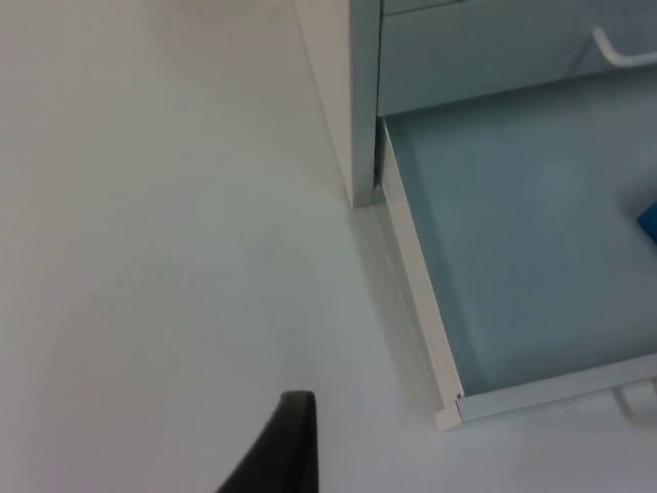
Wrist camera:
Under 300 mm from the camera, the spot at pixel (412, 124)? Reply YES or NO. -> NO
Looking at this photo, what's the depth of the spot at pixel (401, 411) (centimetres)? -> 39.6 cm
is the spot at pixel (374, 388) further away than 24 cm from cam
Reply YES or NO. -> YES
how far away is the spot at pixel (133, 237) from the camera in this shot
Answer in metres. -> 0.462 m
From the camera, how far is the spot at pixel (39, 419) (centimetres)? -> 40.0 cm
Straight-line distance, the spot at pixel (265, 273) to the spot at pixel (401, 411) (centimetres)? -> 13.4 cm
